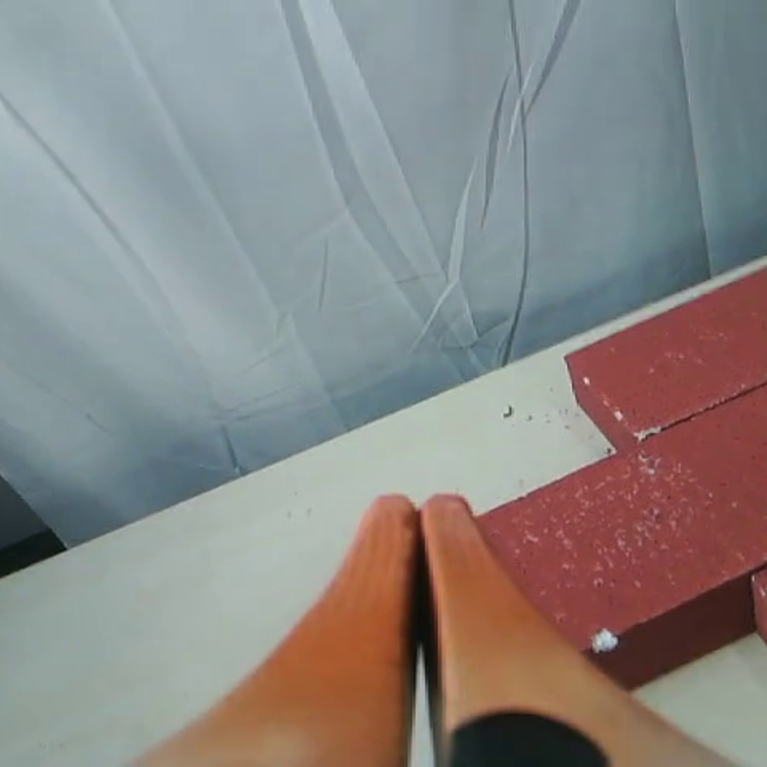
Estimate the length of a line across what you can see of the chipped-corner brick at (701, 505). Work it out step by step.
Physical span ~ 12.5 cm
Edges: (666, 430), (751, 611)
Apparent span = sqrt((751 - 666)**2 + (611 - 430)**2) = 200 px
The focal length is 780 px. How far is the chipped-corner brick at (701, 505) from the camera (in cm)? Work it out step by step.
Depth = focal length * physical span / apparent span = 780 * 12.5 / 200 = 48.8 cm
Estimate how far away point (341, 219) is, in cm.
69.6
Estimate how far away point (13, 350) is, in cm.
69.3
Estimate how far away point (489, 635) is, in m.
0.08
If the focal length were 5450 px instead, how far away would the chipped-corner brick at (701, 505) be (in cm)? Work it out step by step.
Depth = focal length * physical span / apparent span = 5450 * 12.5 / 200 = 340.6 cm
